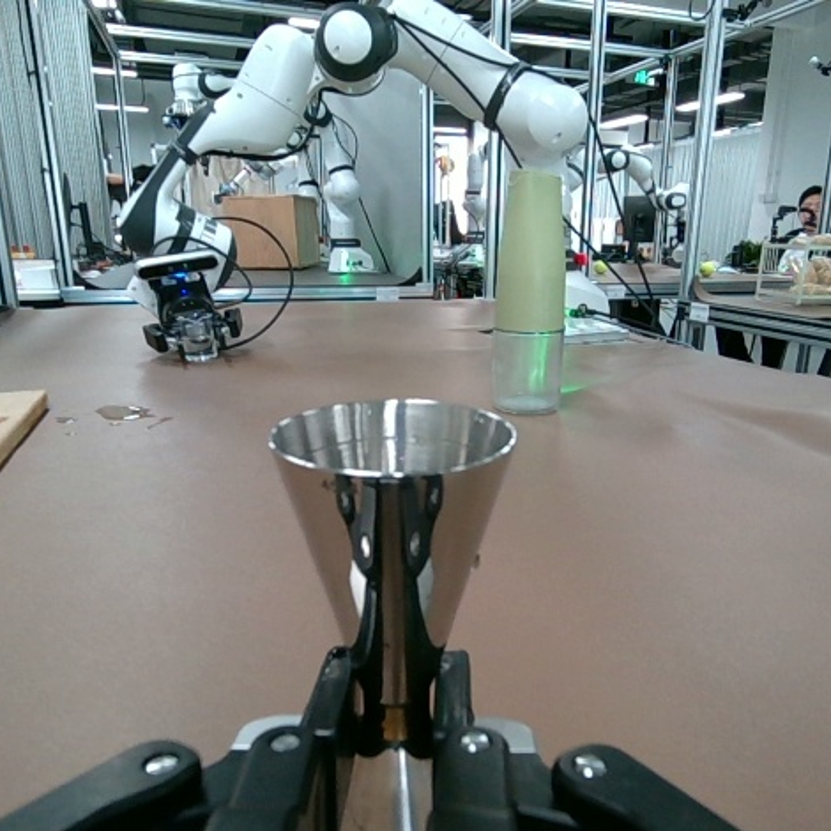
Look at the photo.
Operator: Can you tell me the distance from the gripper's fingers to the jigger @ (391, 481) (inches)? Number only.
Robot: 3
